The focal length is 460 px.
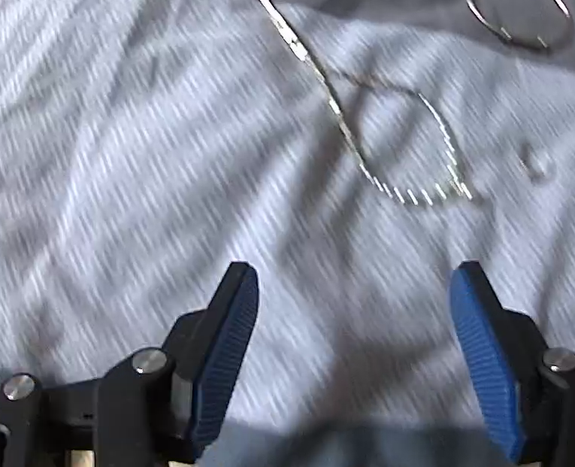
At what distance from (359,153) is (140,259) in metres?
0.10

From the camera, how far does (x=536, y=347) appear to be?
8.2cm

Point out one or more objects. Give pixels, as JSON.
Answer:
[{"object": "silver chain", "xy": [353, 103]}, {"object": "thin silver bangle", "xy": [520, 10]}]

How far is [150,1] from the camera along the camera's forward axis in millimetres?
186

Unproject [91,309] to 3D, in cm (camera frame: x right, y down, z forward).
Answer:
(-7.2, 3.0, 15.7)

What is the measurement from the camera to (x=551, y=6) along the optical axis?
218 millimetres

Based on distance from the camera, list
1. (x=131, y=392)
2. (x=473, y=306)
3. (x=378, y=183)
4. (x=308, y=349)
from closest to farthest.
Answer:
(x=131, y=392), (x=473, y=306), (x=308, y=349), (x=378, y=183)

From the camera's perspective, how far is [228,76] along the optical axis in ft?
0.60

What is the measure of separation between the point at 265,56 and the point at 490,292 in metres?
0.14

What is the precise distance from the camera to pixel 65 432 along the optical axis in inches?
2.96

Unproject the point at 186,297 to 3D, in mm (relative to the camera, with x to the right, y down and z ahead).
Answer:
(-36, 23, 162)

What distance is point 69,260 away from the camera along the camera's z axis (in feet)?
0.53

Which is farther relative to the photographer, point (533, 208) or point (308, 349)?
point (533, 208)

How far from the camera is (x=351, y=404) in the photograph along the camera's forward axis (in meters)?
0.16

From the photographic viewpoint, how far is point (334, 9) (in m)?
0.20

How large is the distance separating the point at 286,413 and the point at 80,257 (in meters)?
0.09

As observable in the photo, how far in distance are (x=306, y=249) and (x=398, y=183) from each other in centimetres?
4.8

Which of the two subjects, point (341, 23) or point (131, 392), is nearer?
point (131, 392)
